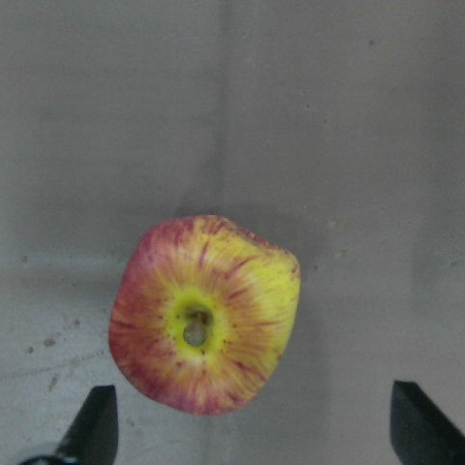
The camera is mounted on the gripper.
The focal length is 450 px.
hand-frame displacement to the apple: 1.5 centimetres to the left, 3.9 centimetres up and 1.8 centimetres back
